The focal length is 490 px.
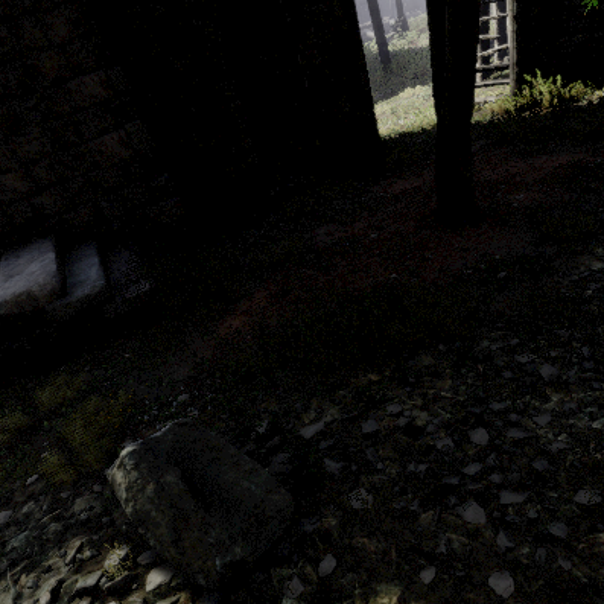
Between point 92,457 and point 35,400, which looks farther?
point 35,400

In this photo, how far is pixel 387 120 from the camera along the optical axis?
16884mm

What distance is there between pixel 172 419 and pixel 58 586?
5.65ft

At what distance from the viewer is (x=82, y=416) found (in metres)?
5.04

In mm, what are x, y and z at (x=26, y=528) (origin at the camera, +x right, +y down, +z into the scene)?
(-2273, 1897, 3895)

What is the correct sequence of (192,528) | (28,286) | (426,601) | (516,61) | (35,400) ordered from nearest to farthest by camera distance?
(426,601)
(192,528)
(35,400)
(28,286)
(516,61)

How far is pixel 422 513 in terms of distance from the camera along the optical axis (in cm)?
291

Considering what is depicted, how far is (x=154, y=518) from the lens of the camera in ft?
8.91

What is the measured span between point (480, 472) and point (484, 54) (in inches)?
568

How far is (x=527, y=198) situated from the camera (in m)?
7.16

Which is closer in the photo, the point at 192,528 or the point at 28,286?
the point at 192,528

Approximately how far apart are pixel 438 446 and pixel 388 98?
18920mm

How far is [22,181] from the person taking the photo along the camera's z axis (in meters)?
8.27

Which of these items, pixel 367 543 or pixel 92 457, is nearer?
pixel 367 543

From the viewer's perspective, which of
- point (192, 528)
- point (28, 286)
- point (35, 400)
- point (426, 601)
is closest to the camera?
point (426, 601)

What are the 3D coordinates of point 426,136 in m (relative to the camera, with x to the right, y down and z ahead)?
(3.09, -3.91, 12.51)

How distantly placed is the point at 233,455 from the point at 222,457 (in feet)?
0.23

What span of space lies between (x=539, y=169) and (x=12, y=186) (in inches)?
330

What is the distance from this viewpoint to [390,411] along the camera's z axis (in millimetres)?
3846

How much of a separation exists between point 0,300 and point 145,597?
16.3 ft

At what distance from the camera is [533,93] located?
11.9 metres

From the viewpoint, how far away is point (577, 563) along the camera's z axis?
2.35 metres

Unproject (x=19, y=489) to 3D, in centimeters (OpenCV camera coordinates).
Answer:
(-262, 177, 443)
